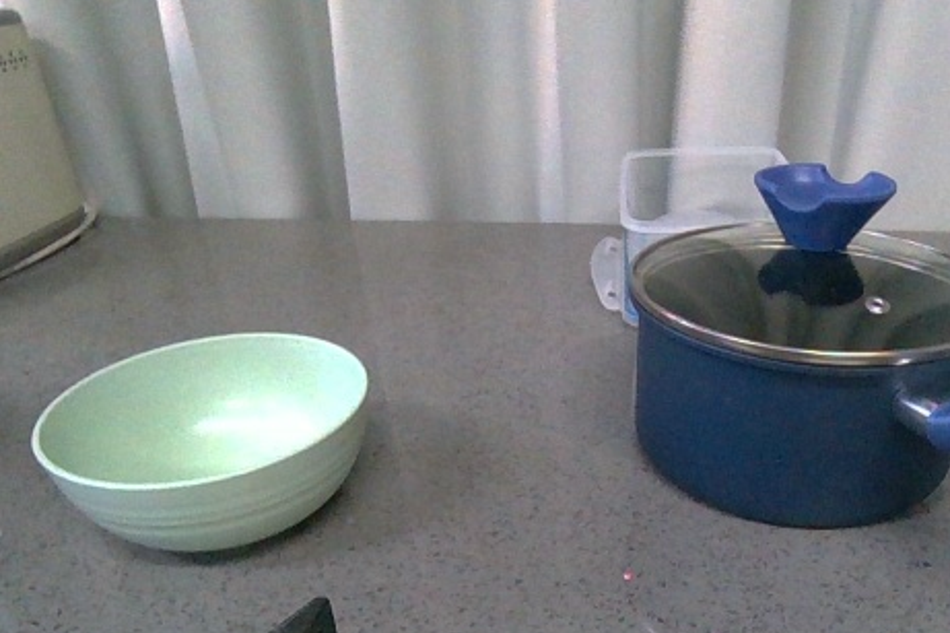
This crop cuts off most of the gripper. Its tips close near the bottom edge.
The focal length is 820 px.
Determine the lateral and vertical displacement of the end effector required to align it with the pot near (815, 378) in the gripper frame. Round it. 8 cm right, 7 cm down
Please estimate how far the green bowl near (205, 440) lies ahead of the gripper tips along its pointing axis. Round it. approx. 27 cm
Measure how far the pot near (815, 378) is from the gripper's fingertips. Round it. approx. 24 cm
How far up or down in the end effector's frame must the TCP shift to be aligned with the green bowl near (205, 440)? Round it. 14 cm down
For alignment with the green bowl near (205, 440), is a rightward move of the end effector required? no
